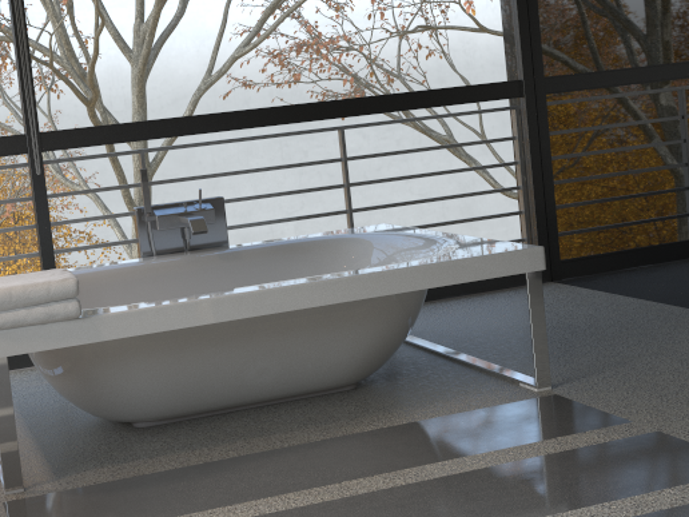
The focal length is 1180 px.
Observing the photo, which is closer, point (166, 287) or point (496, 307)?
point (166, 287)

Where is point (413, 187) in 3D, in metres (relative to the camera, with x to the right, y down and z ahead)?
(0.45, -0.47, 7.95)

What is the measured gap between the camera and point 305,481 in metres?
3.47

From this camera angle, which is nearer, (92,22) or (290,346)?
(290,346)

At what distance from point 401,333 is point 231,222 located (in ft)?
10.0

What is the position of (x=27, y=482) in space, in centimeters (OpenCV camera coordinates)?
(-99, 70, 367)

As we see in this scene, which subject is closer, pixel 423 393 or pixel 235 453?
pixel 235 453

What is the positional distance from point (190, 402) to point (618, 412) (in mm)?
1429

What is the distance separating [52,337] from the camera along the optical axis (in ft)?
11.7

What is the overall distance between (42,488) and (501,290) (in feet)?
10.7

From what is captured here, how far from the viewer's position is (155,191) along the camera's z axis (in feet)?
23.2

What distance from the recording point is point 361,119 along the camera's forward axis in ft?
25.5

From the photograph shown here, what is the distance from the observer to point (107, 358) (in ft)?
12.9

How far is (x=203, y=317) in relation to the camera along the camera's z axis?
12.3ft

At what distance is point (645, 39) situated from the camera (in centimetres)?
540

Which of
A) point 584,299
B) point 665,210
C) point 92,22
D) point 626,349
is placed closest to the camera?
point 626,349

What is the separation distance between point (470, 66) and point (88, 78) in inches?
371

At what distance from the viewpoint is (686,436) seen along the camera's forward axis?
361cm

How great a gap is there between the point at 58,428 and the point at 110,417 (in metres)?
0.28

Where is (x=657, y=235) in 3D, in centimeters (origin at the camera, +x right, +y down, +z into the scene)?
(141, -11, 555)

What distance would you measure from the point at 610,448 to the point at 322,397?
3.98ft

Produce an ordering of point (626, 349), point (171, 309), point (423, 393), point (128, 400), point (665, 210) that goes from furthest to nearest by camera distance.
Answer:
point (665, 210)
point (626, 349)
point (423, 393)
point (128, 400)
point (171, 309)

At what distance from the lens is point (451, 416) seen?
4.03m
